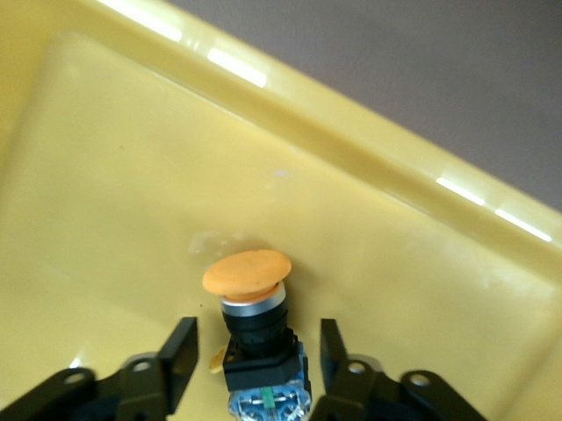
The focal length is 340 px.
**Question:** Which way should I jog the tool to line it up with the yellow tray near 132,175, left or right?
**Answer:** Left

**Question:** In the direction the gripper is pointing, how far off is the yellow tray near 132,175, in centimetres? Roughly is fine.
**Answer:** 1 cm

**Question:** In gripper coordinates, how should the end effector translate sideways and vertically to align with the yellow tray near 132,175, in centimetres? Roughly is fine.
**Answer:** 6 cm left, then 8 cm up

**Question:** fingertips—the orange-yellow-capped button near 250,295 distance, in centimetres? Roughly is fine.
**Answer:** 3 cm

